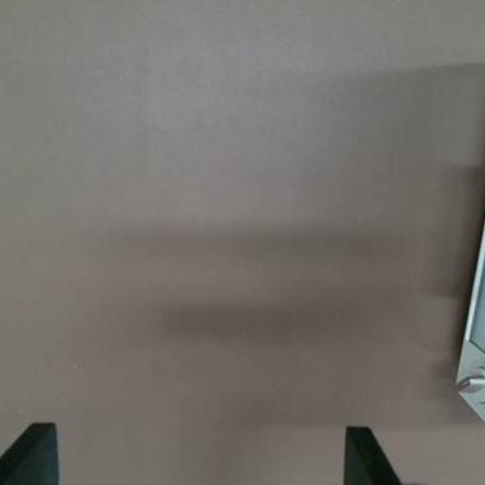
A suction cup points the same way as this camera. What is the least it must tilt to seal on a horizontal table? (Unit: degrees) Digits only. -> 11
